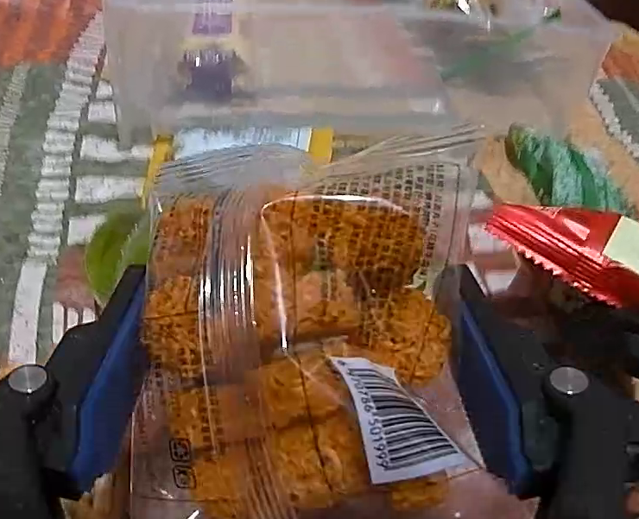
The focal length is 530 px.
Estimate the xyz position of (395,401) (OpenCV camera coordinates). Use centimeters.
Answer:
(1.3, 2.5, 9.1)

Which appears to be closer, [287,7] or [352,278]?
[352,278]

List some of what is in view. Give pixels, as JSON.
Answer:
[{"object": "clear plastic bin", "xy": [343, 42]}]

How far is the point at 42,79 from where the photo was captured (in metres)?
0.247

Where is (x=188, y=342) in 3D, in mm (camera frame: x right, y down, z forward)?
(-24, 16, 98)

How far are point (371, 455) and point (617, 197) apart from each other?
21.1cm

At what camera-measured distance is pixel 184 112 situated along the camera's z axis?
23.3 centimetres

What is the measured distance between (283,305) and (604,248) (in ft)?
0.340

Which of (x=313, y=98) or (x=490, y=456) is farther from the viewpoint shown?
(x=313, y=98)

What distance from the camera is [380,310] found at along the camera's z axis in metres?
0.101

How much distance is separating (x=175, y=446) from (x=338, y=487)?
3.2 cm

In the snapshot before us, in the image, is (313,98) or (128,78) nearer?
(128,78)

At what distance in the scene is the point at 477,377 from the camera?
9.1 centimetres

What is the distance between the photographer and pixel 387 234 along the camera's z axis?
0.105 meters

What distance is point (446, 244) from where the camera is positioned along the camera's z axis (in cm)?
11.0

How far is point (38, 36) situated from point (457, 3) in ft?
0.855

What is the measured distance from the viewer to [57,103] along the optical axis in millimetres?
244

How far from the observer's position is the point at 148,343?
0.101 meters
